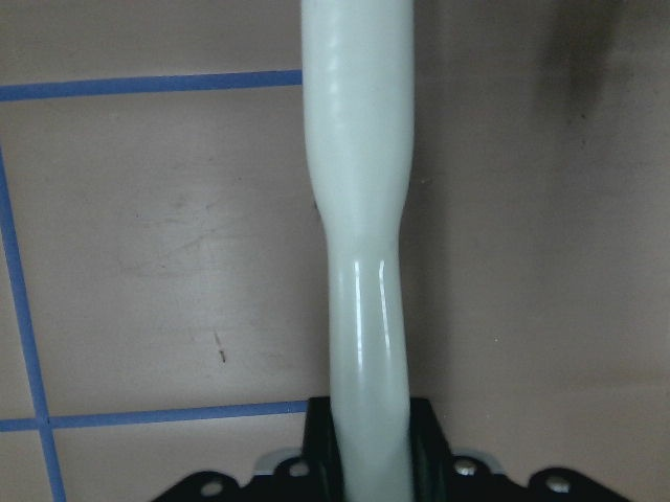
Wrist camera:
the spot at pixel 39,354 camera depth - 35.5 centimeters
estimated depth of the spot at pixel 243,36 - 31.8 centimeters
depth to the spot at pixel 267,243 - 34.5 centimeters
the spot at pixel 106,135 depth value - 32.7 centimeters
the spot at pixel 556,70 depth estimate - 32.9 centimeters
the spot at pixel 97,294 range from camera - 34.8 centimeters
